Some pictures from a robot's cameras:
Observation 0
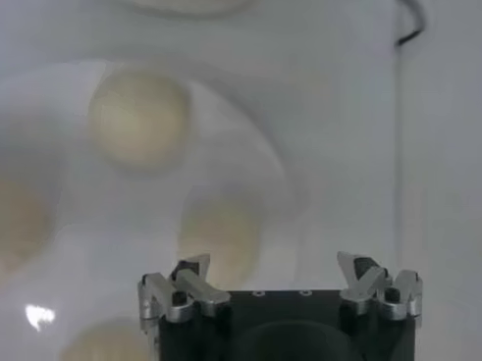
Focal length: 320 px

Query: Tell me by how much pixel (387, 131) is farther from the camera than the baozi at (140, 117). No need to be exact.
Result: 12 centimeters
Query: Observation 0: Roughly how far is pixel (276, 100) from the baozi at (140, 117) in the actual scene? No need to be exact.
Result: 16 centimeters
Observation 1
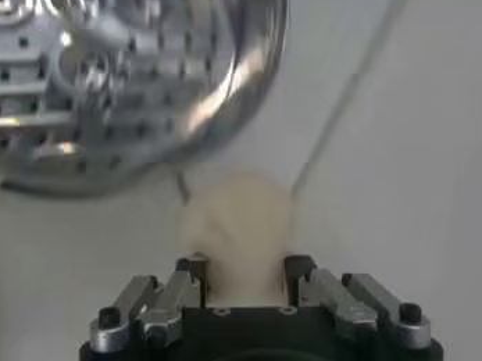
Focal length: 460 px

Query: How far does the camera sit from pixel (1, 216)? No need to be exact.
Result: 42 centimeters
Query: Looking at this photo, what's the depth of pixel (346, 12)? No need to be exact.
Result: 64 centimeters
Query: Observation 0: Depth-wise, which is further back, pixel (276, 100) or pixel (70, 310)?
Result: pixel (276, 100)
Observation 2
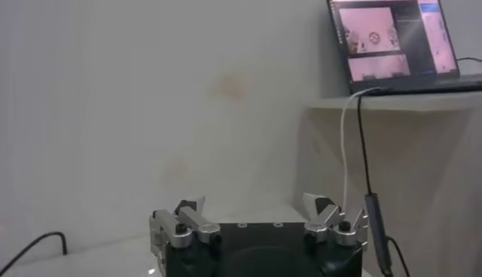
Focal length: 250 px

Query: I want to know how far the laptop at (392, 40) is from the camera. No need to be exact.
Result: 65 centimeters
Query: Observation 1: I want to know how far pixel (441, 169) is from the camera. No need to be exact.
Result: 42 centimeters
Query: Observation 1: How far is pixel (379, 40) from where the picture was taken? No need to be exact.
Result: 58 centimeters
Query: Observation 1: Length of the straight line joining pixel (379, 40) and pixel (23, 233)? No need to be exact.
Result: 47 centimeters
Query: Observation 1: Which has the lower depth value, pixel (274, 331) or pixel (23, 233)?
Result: pixel (274, 331)
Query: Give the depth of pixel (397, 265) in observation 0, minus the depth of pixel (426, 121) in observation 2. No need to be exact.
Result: -34 centimeters
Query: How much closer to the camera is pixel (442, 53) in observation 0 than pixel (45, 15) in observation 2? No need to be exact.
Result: 12 centimeters
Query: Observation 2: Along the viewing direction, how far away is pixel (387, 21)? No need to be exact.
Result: 65 centimeters
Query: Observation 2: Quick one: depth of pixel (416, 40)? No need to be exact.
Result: 67 centimeters
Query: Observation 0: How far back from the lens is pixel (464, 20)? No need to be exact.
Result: 34 centimeters
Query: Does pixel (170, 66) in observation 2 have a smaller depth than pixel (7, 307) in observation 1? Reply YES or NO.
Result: NO
